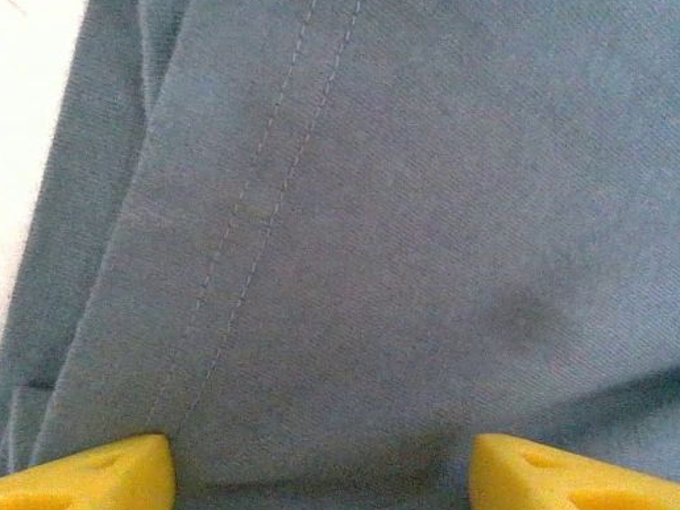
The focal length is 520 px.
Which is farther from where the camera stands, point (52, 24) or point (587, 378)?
point (587, 378)

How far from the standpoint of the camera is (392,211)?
87 mm

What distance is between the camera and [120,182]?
83 mm

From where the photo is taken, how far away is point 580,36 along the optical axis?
0.286 feet

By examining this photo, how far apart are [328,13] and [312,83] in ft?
0.04

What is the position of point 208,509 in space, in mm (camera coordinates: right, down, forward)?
(-24, 47, 94)

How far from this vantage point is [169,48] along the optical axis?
7.9 centimetres

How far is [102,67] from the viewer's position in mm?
80

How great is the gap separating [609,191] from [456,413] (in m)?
0.05

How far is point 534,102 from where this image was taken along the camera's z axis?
0.09 m

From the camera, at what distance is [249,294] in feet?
0.28

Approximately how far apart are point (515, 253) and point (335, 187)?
0.03 metres

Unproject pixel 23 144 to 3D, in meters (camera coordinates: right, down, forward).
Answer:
(-0.050, -0.018, 0.079)

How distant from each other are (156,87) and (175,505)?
0.240 ft

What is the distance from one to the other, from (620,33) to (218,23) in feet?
0.21

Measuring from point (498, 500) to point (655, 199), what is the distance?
5.9cm

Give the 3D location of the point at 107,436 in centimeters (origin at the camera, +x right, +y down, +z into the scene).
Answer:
(-3.9, 3.0, 8.4)

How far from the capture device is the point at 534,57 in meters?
0.09

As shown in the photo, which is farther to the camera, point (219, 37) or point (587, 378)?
point (587, 378)

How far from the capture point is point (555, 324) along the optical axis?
0.312 ft
